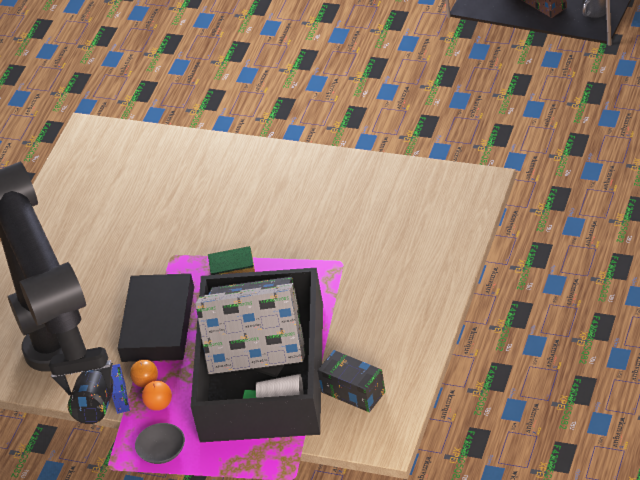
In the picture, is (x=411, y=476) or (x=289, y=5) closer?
(x=411, y=476)

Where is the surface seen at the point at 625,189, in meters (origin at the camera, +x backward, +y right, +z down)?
(-5.920, 0.830, -0.137)

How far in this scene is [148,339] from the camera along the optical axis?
4.83 meters

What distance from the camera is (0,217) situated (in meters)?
4.39

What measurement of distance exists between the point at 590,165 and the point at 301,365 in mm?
1527

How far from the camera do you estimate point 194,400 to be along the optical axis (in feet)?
15.07

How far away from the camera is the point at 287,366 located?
4.79 metres

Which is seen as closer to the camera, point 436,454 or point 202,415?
point 202,415

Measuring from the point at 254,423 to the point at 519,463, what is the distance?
941mm

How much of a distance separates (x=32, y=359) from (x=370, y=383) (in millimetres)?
782

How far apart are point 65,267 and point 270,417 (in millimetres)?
606

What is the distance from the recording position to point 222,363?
469.2 centimetres

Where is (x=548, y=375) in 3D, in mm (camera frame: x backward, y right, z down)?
(-5491, 576, 341)

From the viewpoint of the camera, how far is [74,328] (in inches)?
169.97

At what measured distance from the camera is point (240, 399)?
180.34 inches

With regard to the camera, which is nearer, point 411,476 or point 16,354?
point 16,354

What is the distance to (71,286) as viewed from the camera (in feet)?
13.96
